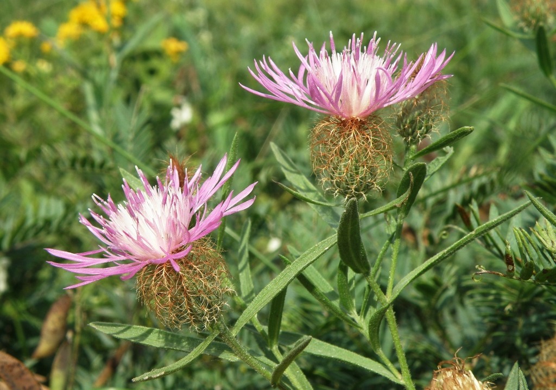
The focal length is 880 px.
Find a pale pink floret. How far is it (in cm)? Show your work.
Location: (350, 78)
Endpoints: (241, 85), (450, 75)
Size in the image = √((450 − 241)² + (85 − 75)²) = 209 px
Physical size ≈ 4.3 cm
Distance from the camera = focal length × physical size / size in the image = 880 × 4.3 / 209 = 18.1 cm
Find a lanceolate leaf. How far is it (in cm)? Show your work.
Location: (162, 339)
Endpoints: (89, 324), (238, 359)
Size in the image = √((238 − 89)² + (359 − 324)²) = 153 px
Physical size ≈ 3.2 cm
Distance from the camera = focal length × physical size / size in the image = 880 × 3.2 / 153 = 18.4 cm
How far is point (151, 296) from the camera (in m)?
0.176
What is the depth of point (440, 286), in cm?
23.2
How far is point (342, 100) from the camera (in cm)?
18.0
